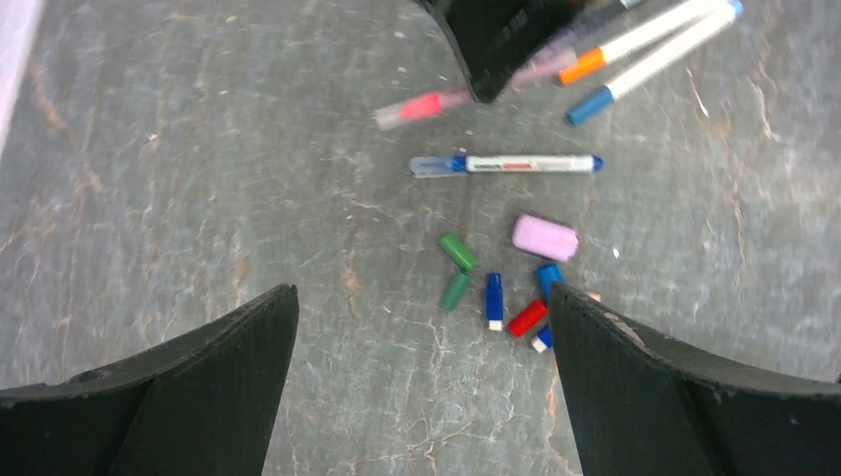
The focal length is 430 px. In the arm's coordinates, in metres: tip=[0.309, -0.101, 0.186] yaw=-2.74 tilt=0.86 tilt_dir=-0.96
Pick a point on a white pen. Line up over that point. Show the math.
White pen: pixel (447, 166)
Spot straight below the gripper: (482, 253)
Offset right in the image: about -0.024 m
Offset up in the image: about 0.064 m
Image right, in the arm's axes = (cos(yaw), sin(yaw)) = (cos(-2.74), sin(-2.74)) = (-0.920, -0.391)
Image up, in the arm's axes = (-sin(yaw), cos(yaw)) = (0.391, -0.920)
Move = offset right * image right + offset up * image up = -0.024 * (-0.920, -0.391) + 0.064 * (0.391, -0.920) = (0.047, -0.049) m
Goal = tip + move = (0.309, -0.101) + (0.047, -0.049) = (0.356, -0.150) m
Length of the move = sqrt(0.047^2 + (-0.049)^2) = 0.068 m
Lined up before the move (within 0.02 m)? 0.068 >= 0.02, so no
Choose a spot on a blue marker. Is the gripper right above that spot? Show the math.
Blue marker: pixel (495, 309)
Spot straight below the gripper: (482, 253)
Offset right in the image: about 0.010 m
Offset up in the image: about -0.040 m
Image right, in the arm's axes = (cos(yaw), sin(yaw)) = (cos(-2.74), sin(-2.74)) = (-0.920, -0.391)
Image up, in the arm's axes = (-sin(yaw), cos(yaw)) = (0.391, -0.920)
Move = offset right * image right + offset up * image up = 0.010 * (-0.920, -0.391) + (-0.040) * (0.391, -0.920) = (-0.025, 0.033) m
Goal = tip + move = (0.309, -0.101) + (-0.025, 0.033) = (0.284, -0.068) m
Length of the move = sqrt((-0.025)^2 + 0.033^2) = 0.041 m
Lined up (within 0.02 m)? 0.041 >= 0.02, so no
